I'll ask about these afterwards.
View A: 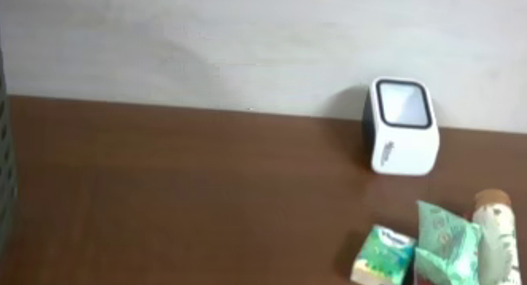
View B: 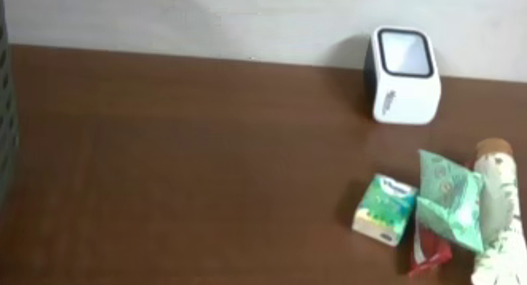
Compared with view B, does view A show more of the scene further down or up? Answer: Up.
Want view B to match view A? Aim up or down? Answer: Up.
